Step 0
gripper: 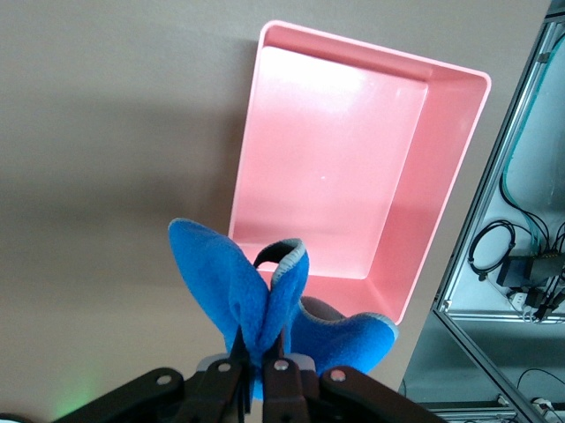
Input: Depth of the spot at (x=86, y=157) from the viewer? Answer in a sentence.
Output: That's 409 millimetres.
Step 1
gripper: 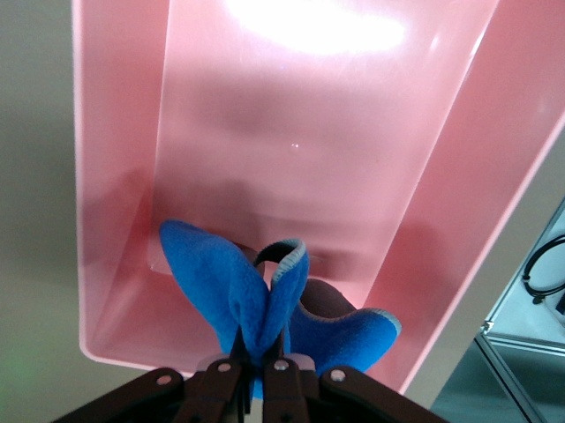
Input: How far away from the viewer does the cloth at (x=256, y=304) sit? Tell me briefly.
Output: Somewhere near 136 millimetres.
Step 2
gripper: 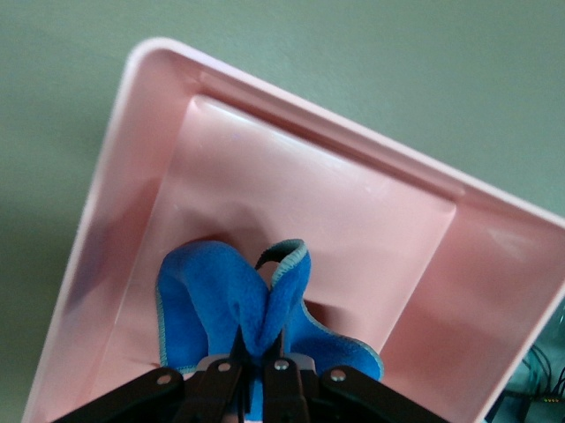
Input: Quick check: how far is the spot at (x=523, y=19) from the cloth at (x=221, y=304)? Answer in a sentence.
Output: The distance is about 283 millimetres.
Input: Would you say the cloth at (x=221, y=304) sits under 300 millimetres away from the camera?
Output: Yes.
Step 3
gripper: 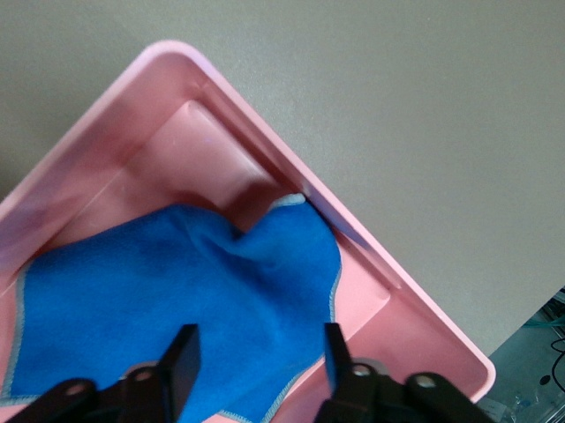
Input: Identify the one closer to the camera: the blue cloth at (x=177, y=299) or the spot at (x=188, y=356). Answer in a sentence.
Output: The spot at (x=188, y=356) is closest.
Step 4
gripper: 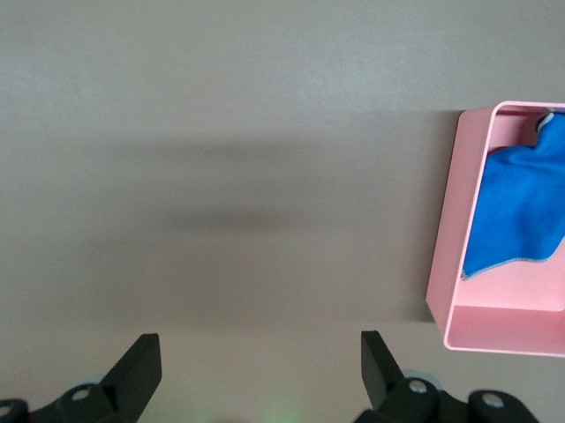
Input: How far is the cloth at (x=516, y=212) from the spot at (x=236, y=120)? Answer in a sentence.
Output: They're about 424 millimetres apart.
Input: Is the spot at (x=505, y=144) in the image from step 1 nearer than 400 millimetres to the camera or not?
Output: Yes.
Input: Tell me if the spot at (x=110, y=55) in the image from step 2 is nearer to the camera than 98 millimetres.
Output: No.
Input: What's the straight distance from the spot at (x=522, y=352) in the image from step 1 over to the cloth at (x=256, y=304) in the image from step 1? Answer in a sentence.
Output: The distance is about 1510 millimetres.
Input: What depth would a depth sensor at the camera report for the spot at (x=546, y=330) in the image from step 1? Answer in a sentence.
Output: The spot at (x=546, y=330) in the image from step 1 sits about 1204 millimetres away.
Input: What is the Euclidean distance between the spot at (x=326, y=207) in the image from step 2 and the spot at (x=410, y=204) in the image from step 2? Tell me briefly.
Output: Looks like 67 millimetres.
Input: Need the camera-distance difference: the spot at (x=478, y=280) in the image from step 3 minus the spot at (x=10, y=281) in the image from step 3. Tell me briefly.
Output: Estimated 72 millimetres.
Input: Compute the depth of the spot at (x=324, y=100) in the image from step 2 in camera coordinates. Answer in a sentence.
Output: It's 242 millimetres away.
